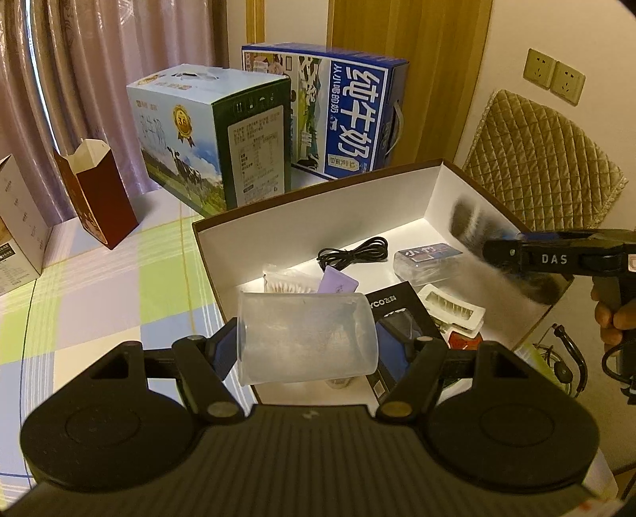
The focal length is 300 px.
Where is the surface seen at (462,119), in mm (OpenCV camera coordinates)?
(459, -408, 754)

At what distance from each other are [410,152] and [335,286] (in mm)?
560

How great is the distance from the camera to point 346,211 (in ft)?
1.187

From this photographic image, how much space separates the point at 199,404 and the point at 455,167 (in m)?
0.415

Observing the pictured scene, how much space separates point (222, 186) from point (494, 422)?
1.190 ft

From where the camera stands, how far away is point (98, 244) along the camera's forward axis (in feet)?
1.308

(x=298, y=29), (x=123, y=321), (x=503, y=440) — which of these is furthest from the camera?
(x=298, y=29)

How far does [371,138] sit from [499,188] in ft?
1.618

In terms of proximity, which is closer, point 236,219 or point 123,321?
point 236,219

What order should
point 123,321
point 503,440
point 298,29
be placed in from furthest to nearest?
point 298,29 > point 123,321 > point 503,440

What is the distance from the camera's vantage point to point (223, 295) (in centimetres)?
34.8

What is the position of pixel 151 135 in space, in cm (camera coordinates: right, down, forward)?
(-26.5, -19.4, 41.0)

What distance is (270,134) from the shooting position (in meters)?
0.369

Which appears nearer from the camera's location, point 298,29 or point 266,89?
point 266,89

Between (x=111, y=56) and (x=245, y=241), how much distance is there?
112.4cm

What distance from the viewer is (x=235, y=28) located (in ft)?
2.719

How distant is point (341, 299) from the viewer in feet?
0.514

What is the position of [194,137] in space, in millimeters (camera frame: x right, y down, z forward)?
(-146, -144, 330)

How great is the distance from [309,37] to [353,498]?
0.655m

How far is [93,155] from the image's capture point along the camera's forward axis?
0.332 meters

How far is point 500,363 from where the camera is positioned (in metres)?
0.075

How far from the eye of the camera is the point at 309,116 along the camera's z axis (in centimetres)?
45.7

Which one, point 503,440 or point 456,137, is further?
point 456,137
